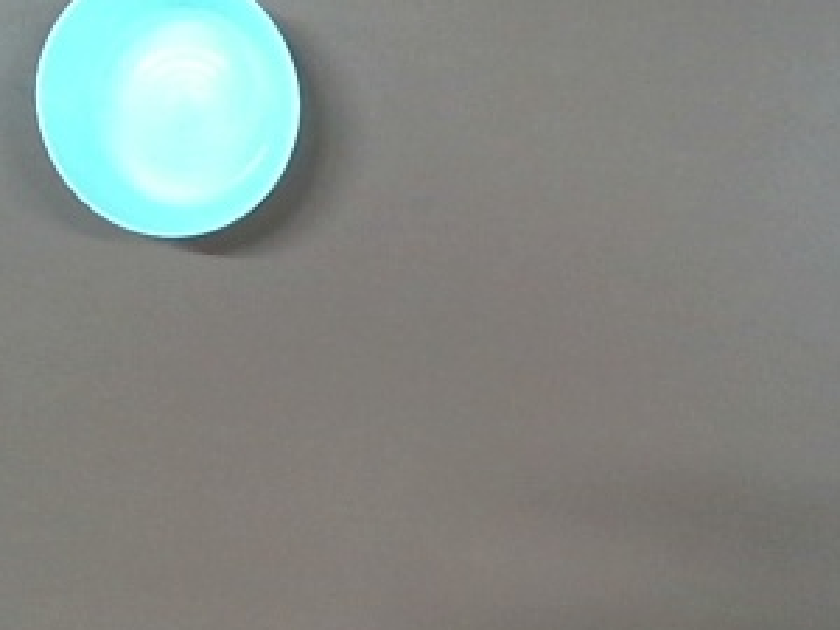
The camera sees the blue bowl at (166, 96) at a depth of 527 millimetres.
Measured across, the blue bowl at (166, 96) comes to 122 millimetres.
